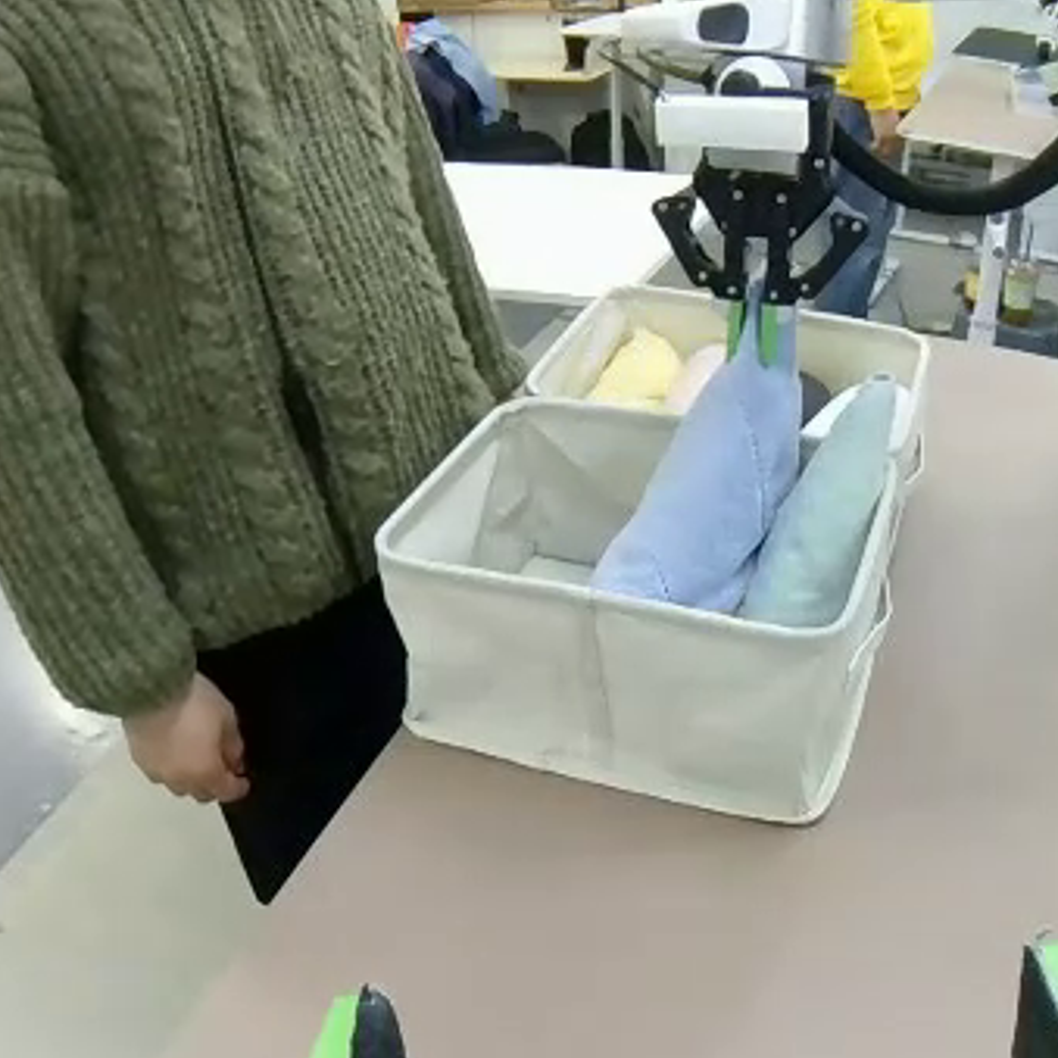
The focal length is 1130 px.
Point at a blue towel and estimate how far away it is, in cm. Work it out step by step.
Pixel: (725, 479)
Endpoints: (674, 439), (782, 501)
Size in pixels = sqrt((782 - 674)^2 + (501 - 439)^2) = 125 px
Actual size: about 7.5 cm
Depth = focal length * actual size / size in pixels = 1130 * 7.5 / 125 = 67.8 cm
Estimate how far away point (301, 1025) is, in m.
0.559
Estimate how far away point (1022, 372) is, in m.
1.117
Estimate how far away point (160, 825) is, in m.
1.825
